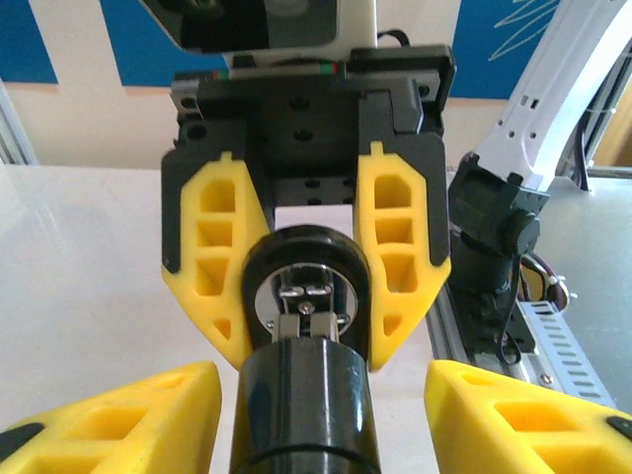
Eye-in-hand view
sensor-to-spot at pixel (x=180, y=299) distance (millimetres) = 112
range the spot at pixel (x=338, y=263) to the spot at pixel (x=191, y=103) (millimetres) = 80
the spot at pixel (x=58, y=73) z distance from camera (millimetres) = 651
measured depth of the spot at pixel (x=191, y=103) (millimetres) = 134
more distant of the spot at pixel (x=527, y=409) / the spot at pixel (x=338, y=263) = spot at pixel (x=338, y=263)
depth at the spot at pixel (x=363, y=197) (millimetres) = 112
